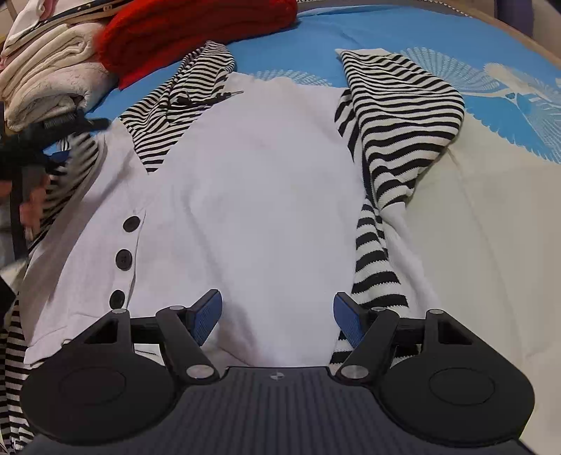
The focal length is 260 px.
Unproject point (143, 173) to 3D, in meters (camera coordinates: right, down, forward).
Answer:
(-0.172, -0.078, 0.298)

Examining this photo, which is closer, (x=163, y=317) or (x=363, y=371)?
(x=363, y=371)

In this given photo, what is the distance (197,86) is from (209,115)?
131 millimetres

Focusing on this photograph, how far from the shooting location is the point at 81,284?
229mm

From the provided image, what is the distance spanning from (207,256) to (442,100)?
0.327 metres

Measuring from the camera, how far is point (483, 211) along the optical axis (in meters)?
0.185

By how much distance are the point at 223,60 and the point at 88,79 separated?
0.475 m

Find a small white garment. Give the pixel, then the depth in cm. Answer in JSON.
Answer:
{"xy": [259, 182], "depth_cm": 24.2}

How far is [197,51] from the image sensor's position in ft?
1.721

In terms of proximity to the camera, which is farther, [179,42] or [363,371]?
[179,42]

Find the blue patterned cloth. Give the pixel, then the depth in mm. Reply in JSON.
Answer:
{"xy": [350, 31], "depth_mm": 469}

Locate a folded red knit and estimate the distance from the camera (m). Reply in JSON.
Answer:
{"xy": [196, 31], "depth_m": 0.524}

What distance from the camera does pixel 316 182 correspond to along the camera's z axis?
0.760 feet

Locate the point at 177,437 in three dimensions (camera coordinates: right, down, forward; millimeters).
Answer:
(-19, 38, 35)

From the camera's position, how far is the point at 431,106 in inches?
9.78

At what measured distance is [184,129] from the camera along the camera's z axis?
334 millimetres

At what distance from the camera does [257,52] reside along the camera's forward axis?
1.603 ft

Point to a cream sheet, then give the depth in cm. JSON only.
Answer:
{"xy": [491, 245], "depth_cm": 16.8}

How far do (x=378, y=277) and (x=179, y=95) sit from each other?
42.8 centimetres

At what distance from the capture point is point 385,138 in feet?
0.748
